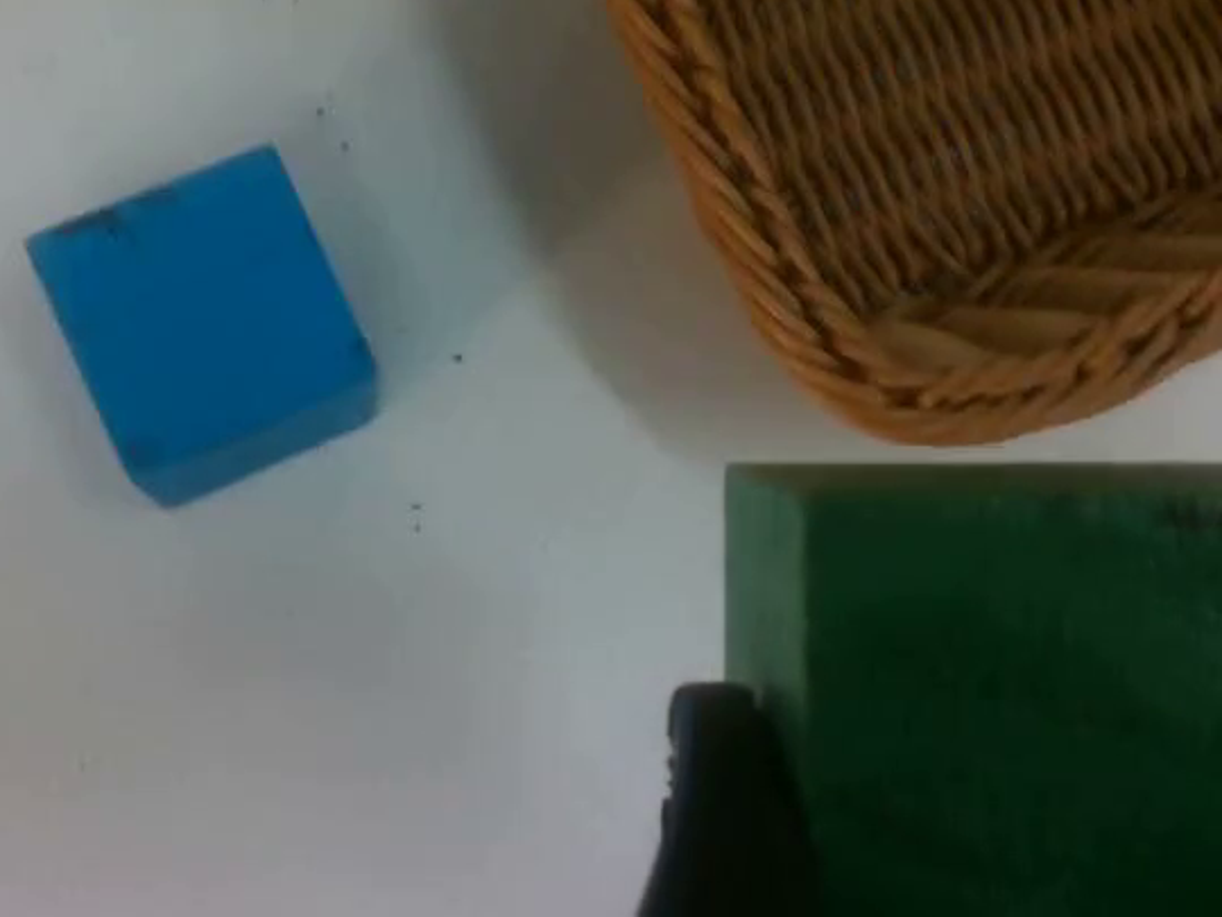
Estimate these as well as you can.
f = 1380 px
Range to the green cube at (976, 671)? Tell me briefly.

Looks like 9.5 centimeters.

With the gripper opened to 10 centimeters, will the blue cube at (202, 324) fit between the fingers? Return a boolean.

True

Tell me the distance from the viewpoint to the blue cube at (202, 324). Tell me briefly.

About 25.7 centimeters from the camera.

